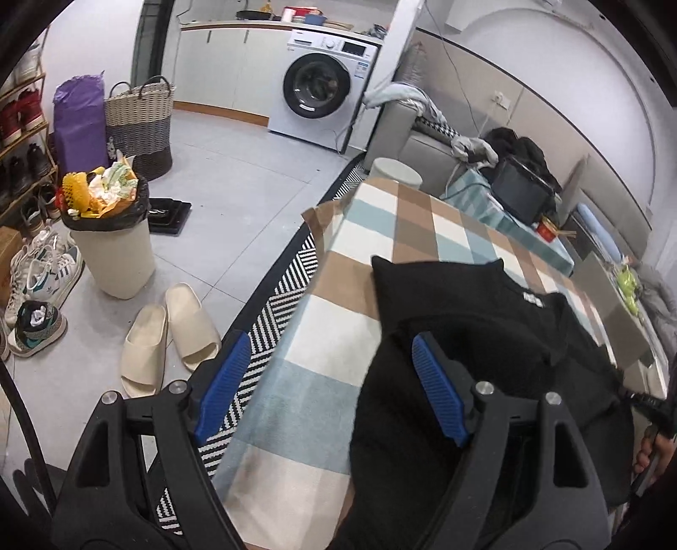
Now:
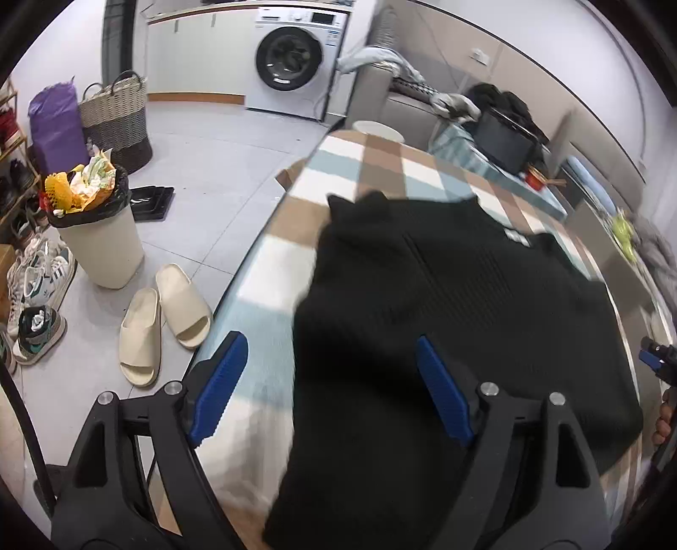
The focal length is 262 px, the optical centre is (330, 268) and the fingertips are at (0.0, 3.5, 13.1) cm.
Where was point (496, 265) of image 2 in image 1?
[514, 329]
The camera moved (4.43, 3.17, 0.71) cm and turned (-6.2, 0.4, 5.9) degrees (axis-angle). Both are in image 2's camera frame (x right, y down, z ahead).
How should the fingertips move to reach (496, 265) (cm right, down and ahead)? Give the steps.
Same point in image 1: (514, 329)
Lens distortion: too large to triangulate
Estimated depth ≈ 21.1 cm
Right of the camera ≈ 15.6 cm
Down from the camera ≈ -0.3 cm
Offset = (right, down, depth) - fingertips = (15.6, -0.3, 21.1) - (0.0, 3.5, 13.1) = (15.6, -3.8, 8.0) cm
Is that point where the fingertips would close? no
